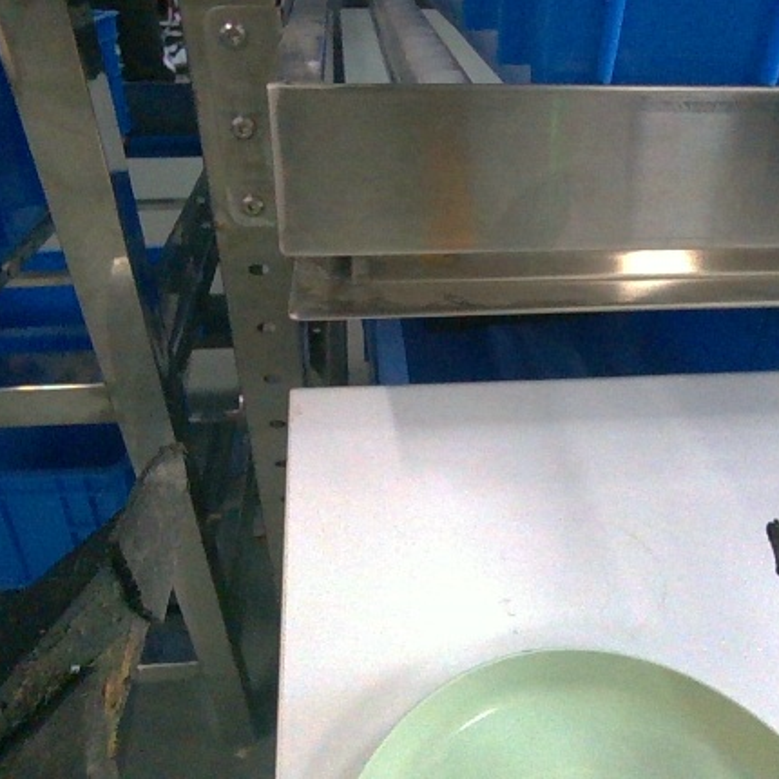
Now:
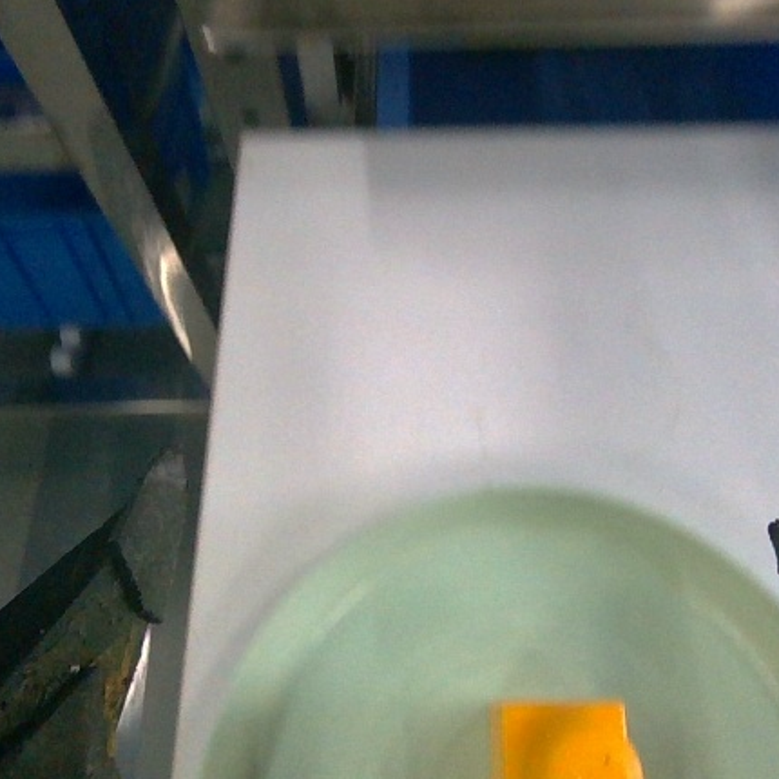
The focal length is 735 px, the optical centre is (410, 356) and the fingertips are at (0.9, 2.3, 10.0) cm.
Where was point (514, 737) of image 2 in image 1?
out of view
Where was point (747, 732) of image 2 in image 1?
out of view
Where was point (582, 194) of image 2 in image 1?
[563, 426]
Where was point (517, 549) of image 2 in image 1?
[555, 707]
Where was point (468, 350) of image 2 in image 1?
[491, 549]
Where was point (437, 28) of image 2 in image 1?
[457, 310]
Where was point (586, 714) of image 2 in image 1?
out of view
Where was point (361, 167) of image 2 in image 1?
[388, 412]
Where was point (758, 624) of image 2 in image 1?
[764, 760]
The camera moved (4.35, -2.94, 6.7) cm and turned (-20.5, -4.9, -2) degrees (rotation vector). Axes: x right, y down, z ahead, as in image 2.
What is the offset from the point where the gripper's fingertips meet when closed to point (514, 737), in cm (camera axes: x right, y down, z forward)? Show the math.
In image 1: out of view, so can't triangulate
Depth ≈ 17.7 cm
Right of the camera = (x - centre x) · depth / focal length = (514 - 410) · 17.7 / 735 = 2.5 cm
Down from the camera = (y - centre y) · depth / focal length = (737 - 356) · 17.7 / 735 = 9.2 cm
Offset = (right, down, depth) - fingertips = (2.5, 9.2, 17.7) - (0.9, 2.3, 10.0) = (1.6, 6.9, 7.7) cm
Between the fingers? no
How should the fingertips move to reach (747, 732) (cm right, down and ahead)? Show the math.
In image 1: out of view, so can't triangulate
Depth ≈ 19.9 cm
Right of the camera ≈ 9.2 cm
Down from the camera ≈ 10.4 cm
Offset = (right, down, depth) - fingertips = (9.2, 10.4, 19.9) - (0.9, 2.3, 10.0) = (8.3, 8.1, 9.9) cm
Between the fingers? no
